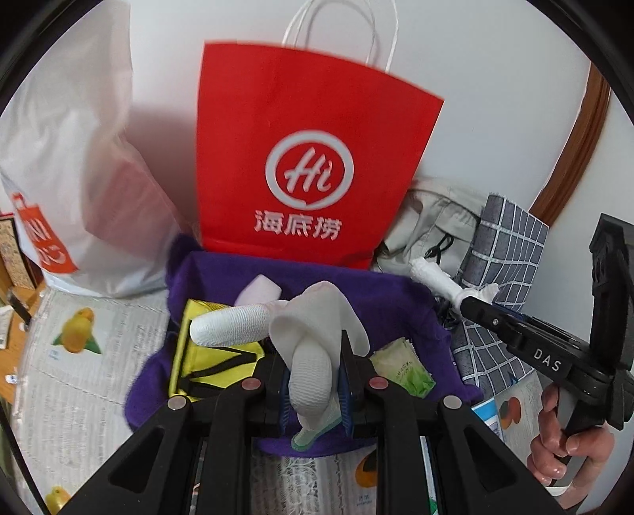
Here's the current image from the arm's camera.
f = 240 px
**Question:** How far off is pixel column 453, row 140 from whoever took this picture? Use inches. Round it.
**Answer:** 12

**Question:** Looking at this photo, what's the depth of pixel column 348, row 463? Use inches. Round it.
**Answer:** 7

**Question:** i need the depth for pixel column 276, row 205
Use inches. Round it.
**Answer:** 10

**Question:** In the actual world, pixel column 453, row 140 is how far from pixel column 174, row 381? Use inches. Round it.
**Answer:** 19

**Question:** Could you figure out which of pixel column 376, row 137 and pixel column 404, row 341 is farther away?
**Answer:** pixel column 404, row 341

**Question:** Depth reading at pixel column 510, row 206? Use inches. Round it.
**Answer:** 9

**Question:** Tell me the distance from the viewpoint to pixel column 174, row 381. Use inches. Round it.
**Answer:** 7

